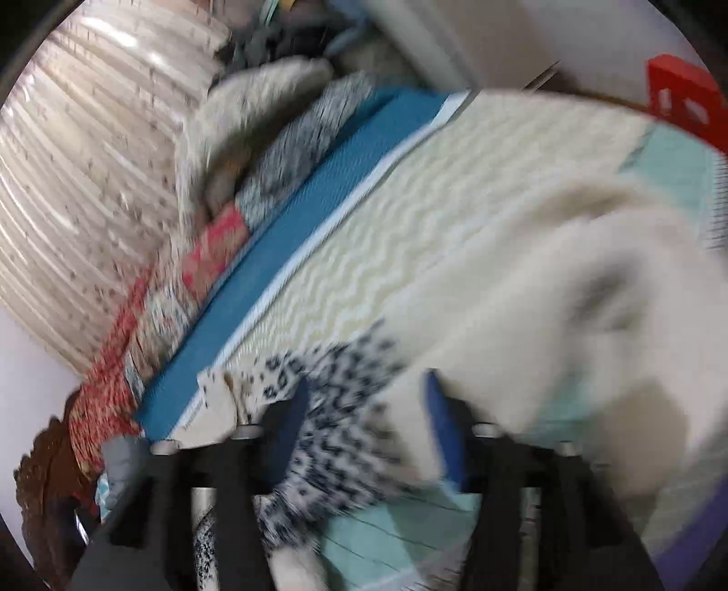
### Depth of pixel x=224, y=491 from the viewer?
About 5.3 centimeters.

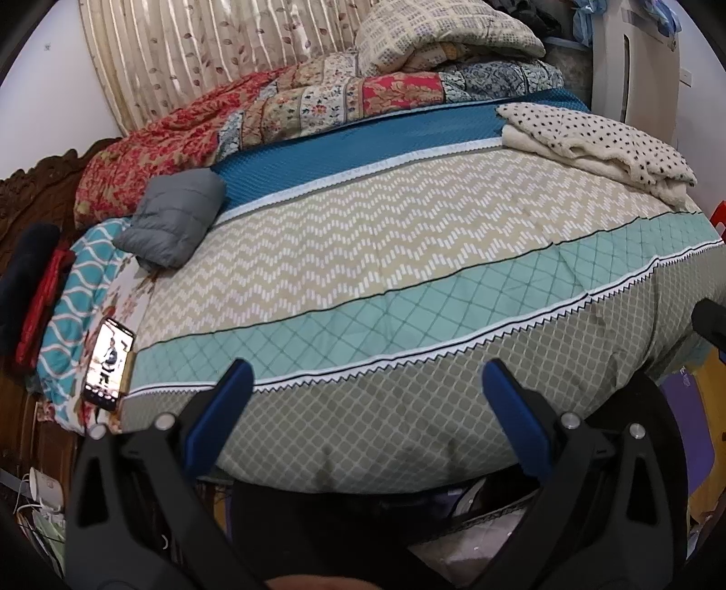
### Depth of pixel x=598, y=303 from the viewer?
About 23.2 centimeters.

